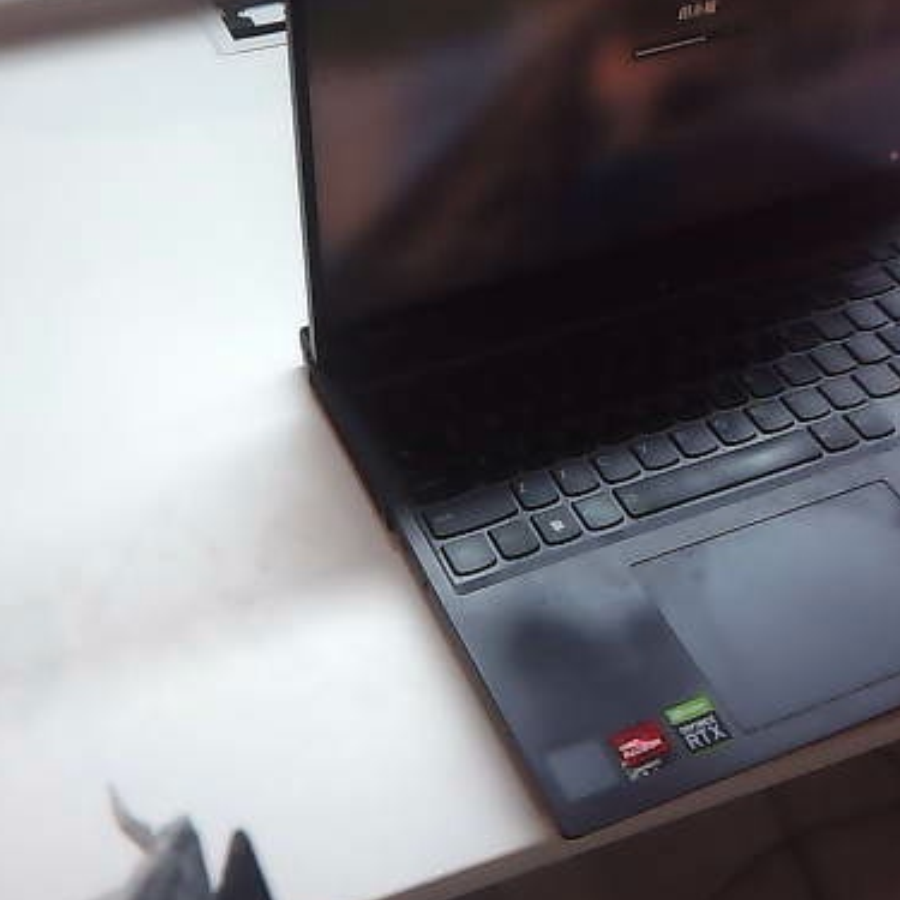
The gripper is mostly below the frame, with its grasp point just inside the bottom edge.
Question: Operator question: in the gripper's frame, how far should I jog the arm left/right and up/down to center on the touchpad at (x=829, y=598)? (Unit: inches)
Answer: right 8 inches, down 7 inches

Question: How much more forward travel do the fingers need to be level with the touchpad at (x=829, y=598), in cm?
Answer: 27 centimetres

